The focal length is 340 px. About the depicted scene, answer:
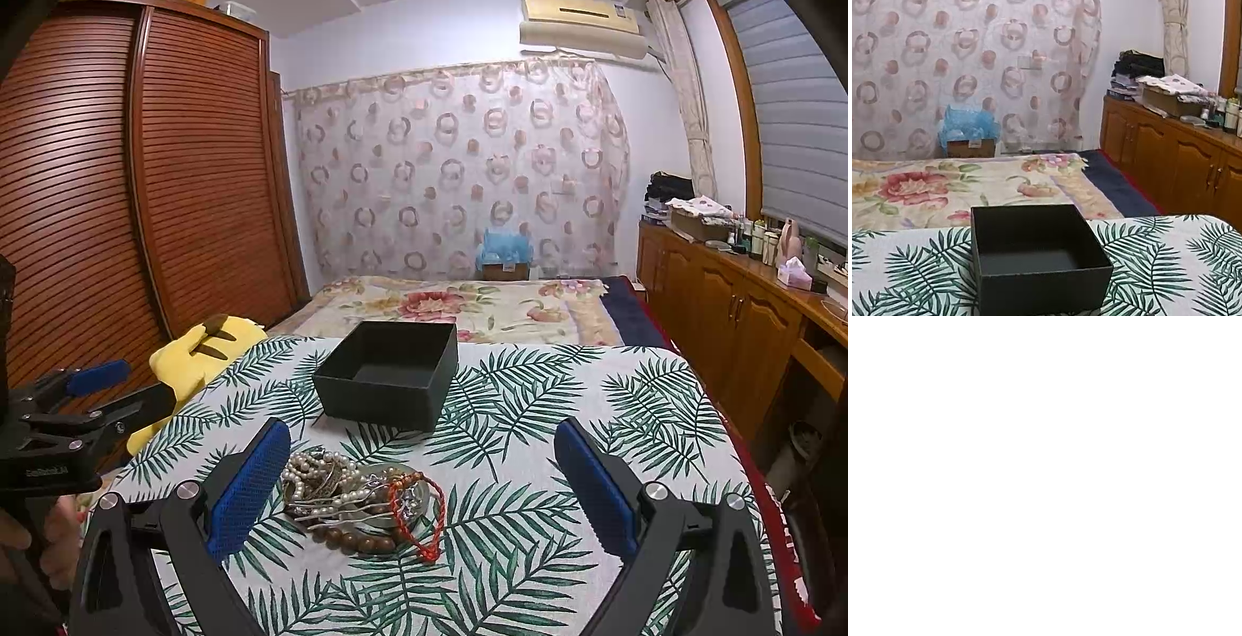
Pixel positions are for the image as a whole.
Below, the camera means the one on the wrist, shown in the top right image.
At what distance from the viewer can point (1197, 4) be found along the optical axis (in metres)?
2.032

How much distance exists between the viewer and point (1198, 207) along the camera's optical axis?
1.627m

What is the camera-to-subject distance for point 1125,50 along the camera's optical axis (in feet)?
7.948

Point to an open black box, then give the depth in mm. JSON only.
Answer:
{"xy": [1035, 258], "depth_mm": 397}

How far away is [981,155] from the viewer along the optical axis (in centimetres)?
203.7

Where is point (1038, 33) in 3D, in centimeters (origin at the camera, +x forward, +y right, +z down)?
(217.8, -3.3, -83.2)

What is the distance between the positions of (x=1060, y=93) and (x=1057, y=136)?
30.6 cm

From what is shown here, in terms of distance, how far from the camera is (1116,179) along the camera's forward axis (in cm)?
147.3

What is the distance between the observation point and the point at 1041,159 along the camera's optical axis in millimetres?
1590

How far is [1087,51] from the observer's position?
7.590 feet

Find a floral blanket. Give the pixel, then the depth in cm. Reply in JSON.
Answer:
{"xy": [935, 191], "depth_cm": 121.5}

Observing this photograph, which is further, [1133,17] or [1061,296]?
[1133,17]

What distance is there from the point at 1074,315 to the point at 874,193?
1.056 meters

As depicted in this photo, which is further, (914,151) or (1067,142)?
(1067,142)

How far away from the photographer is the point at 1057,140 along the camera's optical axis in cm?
241.9

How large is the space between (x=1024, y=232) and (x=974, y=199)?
81.2 centimetres

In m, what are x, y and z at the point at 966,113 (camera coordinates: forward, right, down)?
(2.163, -0.513, -0.300)

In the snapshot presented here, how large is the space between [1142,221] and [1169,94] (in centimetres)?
145.5

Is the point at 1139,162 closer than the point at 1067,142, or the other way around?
the point at 1139,162
